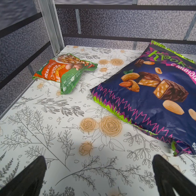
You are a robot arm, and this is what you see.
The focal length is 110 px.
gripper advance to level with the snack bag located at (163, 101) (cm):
8
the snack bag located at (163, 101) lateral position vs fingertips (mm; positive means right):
95
